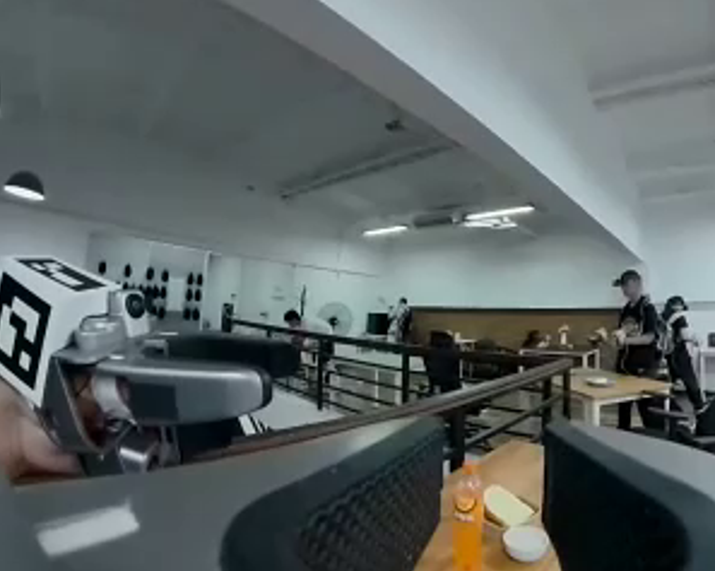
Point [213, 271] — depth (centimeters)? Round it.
Roughly 752 cm

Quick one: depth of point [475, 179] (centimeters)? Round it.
Roughly 554 cm

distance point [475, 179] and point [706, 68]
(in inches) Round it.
Roughly 151 in

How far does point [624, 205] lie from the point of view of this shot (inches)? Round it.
Roughly 144 in

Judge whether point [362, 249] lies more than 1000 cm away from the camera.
No

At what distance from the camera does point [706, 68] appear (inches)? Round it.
Roughly 74 in

